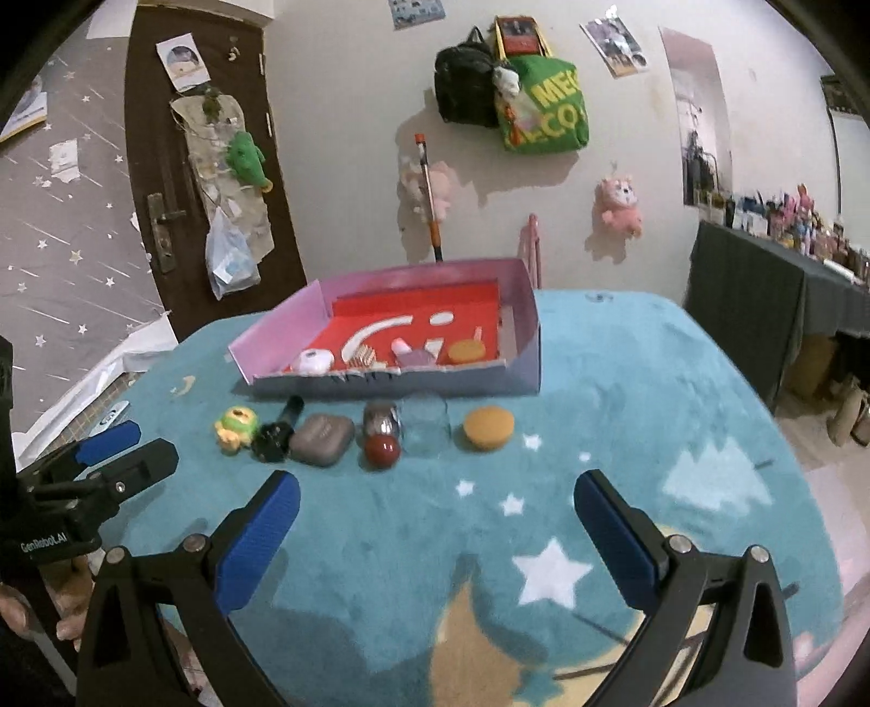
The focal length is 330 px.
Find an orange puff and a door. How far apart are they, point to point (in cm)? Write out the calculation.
Orange puff: pixel (488, 427), depth ≈ 23.8 cm
Door: pixel (180, 180), depth ≈ 69.6 cm
Difference across the image ≈ 110.0 cm
Depth difference = 69.6 − 23.8 = 45.8 cm
Total distance = √(difference across the image² + depth difference²) = √(110.0² + 45.8²) = 119.2 cm
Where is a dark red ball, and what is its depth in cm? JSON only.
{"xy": [382, 452], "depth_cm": 22.9}
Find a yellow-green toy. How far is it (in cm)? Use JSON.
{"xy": [235, 427], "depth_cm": 26.2}
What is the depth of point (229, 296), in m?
1.018
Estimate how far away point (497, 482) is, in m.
0.213
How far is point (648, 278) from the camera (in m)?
1.202
